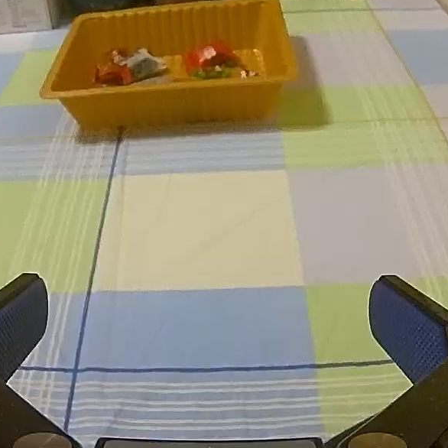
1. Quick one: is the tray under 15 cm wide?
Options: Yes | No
No
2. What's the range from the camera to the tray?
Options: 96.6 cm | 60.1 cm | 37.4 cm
60.1 cm
